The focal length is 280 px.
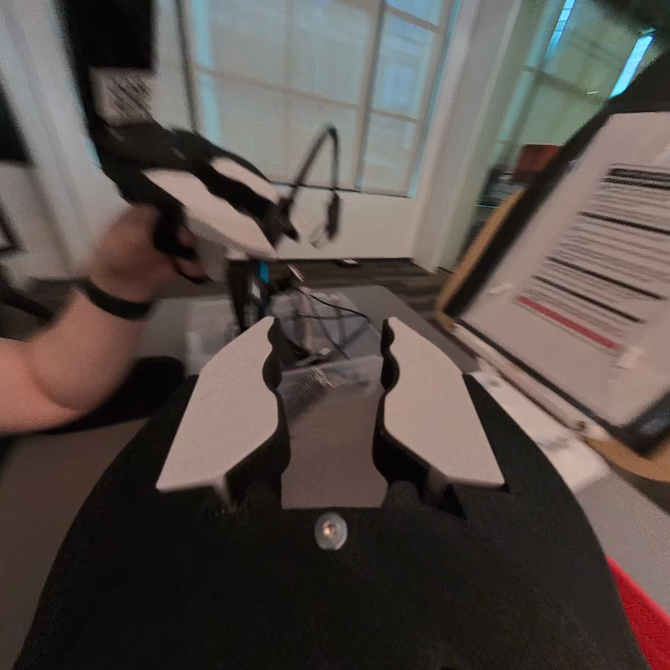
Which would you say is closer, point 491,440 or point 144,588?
point 144,588

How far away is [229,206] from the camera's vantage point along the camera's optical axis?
17.9 centimetres

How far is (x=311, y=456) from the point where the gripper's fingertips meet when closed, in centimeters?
29.1

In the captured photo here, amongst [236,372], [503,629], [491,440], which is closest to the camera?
[503,629]

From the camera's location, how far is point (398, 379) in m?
0.090

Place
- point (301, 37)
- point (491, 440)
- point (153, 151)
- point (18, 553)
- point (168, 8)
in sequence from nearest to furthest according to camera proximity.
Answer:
1. point (491, 440)
2. point (153, 151)
3. point (18, 553)
4. point (168, 8)
5. point (301, 37)

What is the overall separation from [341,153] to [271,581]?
10.871 ft

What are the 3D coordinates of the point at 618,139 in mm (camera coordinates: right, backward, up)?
(320, -317, 220)

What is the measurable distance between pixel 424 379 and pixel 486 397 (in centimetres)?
1.8

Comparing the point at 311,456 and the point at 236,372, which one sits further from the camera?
the point at 311,456

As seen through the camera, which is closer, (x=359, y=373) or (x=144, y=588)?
(x=144, y=588)

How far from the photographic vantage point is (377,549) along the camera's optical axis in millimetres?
48

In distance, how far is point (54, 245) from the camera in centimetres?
205.2

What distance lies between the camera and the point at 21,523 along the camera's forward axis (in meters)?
0.280

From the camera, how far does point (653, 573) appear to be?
1.015ft

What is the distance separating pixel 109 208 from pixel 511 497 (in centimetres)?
302.3

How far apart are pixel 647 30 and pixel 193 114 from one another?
5.354 meters

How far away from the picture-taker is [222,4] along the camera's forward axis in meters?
1.971

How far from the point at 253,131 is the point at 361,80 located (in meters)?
1.104

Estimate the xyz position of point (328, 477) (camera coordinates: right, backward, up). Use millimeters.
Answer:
(-8, -358, -181)

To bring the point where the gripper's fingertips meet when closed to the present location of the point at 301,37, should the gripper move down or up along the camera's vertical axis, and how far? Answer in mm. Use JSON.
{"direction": "up", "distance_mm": 2358}

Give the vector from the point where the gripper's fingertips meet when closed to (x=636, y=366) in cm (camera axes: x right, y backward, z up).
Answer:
(30.0, -13.4, -3.8)

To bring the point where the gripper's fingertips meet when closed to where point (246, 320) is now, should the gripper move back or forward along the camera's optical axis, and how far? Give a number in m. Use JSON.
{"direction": "forward", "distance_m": 0.075}

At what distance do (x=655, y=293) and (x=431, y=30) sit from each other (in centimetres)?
360.1

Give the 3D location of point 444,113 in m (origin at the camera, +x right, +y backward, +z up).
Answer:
(1.132, -2.909, 2.291)

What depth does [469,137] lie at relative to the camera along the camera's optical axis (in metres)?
2.783

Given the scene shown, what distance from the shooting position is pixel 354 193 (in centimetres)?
298.8
